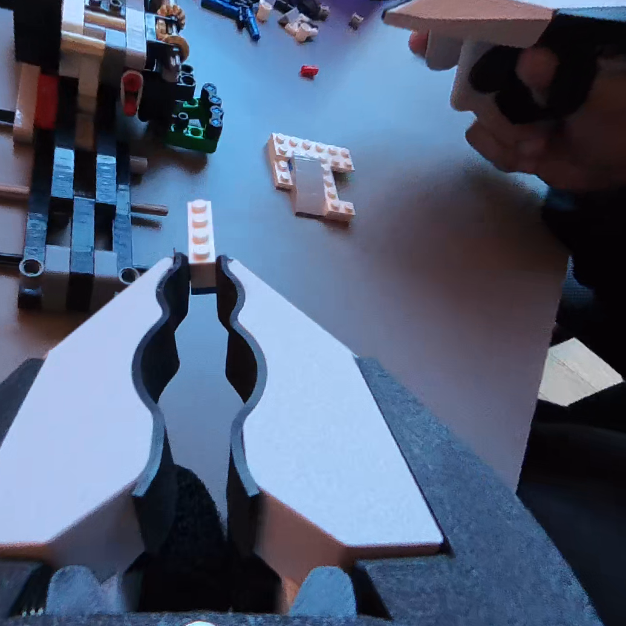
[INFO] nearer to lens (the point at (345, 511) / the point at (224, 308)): point at (345, 511)
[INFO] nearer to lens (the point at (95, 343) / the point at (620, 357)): point at (95, 343)
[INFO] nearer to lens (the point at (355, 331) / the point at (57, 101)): point at (57, 101)
